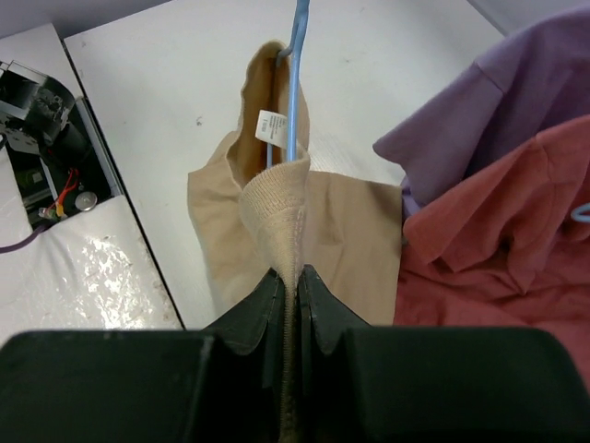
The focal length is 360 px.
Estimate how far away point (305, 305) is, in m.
0.10
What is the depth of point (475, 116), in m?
0.34
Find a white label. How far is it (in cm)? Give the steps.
Location: (271, 126)
Endpoints: (270, 142), (277, 114)
Size in pixels = √((277 − 270)² + (142 − 114)²) = 29 px
Actual size ≈ 1.4 cm
Depth = focal length × actual size / size in pixels = 360 × 1.4 / 29 = 17.4 cm
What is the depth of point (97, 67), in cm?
60.9
